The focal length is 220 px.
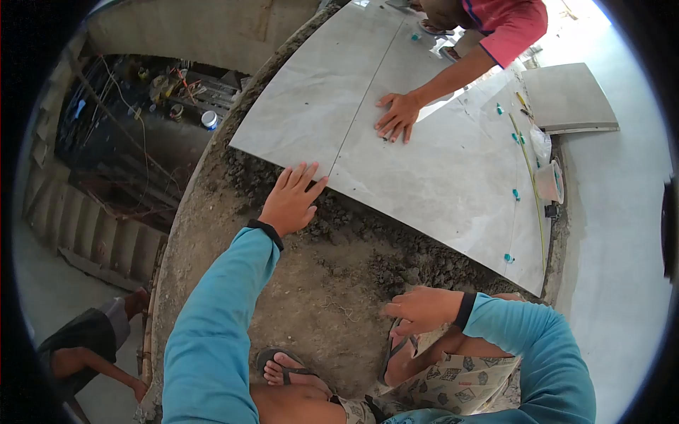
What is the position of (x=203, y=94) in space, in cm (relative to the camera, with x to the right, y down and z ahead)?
(-254.4, -240.5, 273.6)

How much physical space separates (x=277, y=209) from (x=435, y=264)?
501mm

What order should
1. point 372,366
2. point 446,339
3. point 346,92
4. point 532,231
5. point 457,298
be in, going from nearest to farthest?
point 457,298, point 446,339, point 346,92, point 372,366, point 532,231

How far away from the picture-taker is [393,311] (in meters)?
0.371

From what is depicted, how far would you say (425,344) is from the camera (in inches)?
24.31

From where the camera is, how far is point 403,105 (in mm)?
520

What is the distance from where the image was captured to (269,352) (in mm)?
446

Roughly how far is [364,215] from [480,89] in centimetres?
86.9

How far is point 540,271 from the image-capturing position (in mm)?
883

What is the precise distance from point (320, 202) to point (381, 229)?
176 millimetres

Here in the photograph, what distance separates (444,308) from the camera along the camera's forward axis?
0.299m

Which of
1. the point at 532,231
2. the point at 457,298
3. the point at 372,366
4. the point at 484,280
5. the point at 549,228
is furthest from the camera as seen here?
the point at 549,228

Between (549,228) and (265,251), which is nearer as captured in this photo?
(265,251)

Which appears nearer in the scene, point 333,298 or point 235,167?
point 235,167

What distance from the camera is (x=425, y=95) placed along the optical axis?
1.656ft

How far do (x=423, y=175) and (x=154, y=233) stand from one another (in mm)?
2358

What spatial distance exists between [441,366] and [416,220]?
1.203 ft

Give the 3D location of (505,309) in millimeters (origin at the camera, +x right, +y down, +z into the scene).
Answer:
(260, 133, 264)

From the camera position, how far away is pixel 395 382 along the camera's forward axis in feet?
1.655

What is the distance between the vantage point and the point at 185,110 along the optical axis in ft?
8.533

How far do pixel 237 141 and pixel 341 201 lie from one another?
28.2 centimetres

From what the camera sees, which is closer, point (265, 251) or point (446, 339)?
point (265, 251)

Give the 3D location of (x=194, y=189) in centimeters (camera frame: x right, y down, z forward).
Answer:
(-35.7, -9.2, 42.1)
